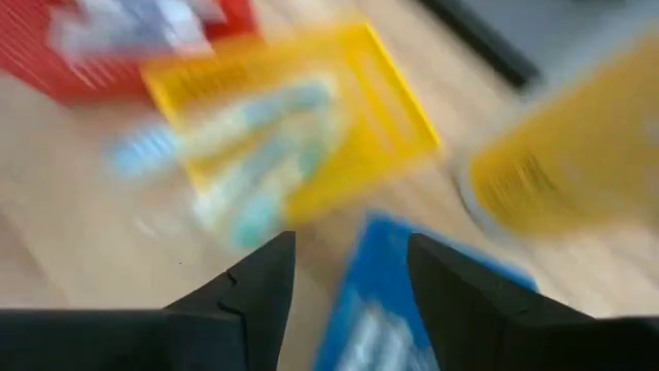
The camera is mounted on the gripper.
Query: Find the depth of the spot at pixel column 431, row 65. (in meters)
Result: 0.314 m
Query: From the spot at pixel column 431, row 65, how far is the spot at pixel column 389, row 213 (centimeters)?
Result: 15.6 cm
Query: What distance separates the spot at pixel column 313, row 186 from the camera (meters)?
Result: 0.193 m
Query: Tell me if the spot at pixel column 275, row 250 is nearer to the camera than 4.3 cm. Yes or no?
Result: no
